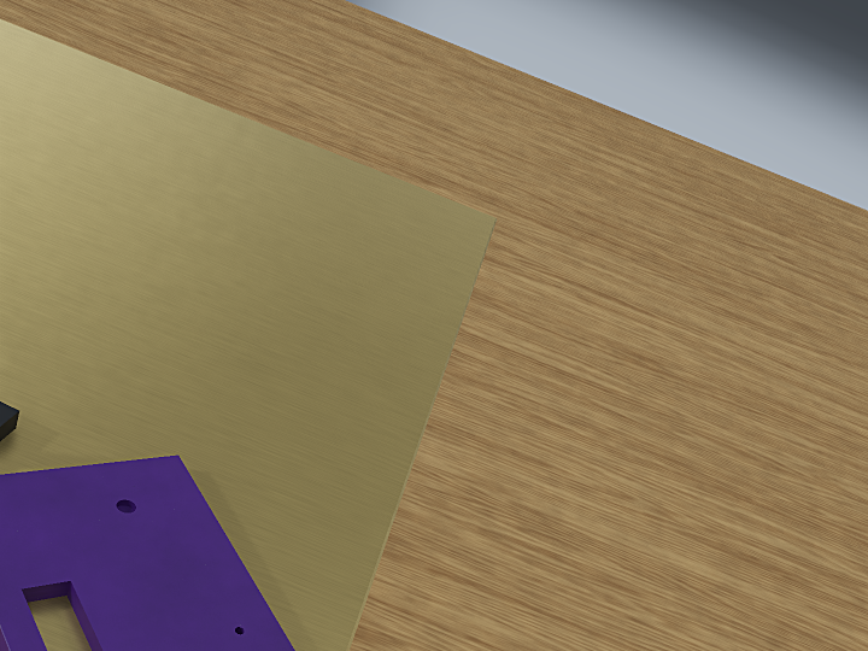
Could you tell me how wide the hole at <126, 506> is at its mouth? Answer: 0.013 m
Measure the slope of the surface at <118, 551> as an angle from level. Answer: 0 deg
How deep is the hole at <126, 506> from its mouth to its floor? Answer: 0.005 m
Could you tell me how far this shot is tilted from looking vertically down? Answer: 62 deg
